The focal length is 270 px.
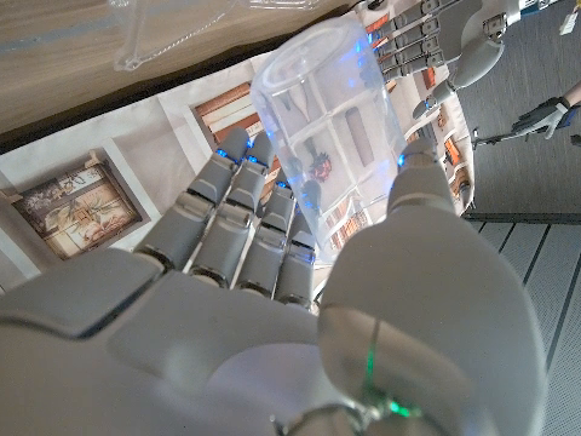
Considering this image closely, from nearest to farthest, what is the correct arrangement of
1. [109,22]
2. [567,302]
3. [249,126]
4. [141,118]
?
[109,22] < [141,118] < [249,126] < [567,302]

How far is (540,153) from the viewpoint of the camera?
167.8 centimetres

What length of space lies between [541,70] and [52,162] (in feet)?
7.308

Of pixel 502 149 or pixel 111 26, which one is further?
pixel 502 149

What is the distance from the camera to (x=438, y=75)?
96.4 cm

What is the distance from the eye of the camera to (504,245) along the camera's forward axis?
6.096ft

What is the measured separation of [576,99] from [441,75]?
86.4 centimetres

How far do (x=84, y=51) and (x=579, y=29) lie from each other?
6.923 ft

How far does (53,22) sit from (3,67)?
0.077 metres

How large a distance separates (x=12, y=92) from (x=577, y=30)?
86.37 inches

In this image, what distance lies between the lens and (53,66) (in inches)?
12.72

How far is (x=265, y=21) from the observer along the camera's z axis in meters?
0.543

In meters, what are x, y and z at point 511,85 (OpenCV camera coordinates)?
(1.378, -0.761, 1.638)

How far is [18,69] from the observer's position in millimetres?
299

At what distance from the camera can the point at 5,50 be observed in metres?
0.264

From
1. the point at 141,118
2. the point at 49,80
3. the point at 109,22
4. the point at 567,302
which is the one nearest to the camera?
the point at 109,22

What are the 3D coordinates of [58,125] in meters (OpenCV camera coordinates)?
(-0.387, -0.143, 0.468)

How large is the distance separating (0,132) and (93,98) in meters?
0.130

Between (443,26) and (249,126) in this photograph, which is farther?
(249,126)

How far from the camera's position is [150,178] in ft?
1.698

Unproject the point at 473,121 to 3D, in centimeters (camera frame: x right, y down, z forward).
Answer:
(130.8, -63.1, 187.7)

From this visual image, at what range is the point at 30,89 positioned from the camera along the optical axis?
0.345 meters

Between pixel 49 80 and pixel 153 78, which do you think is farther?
pixel 153 78
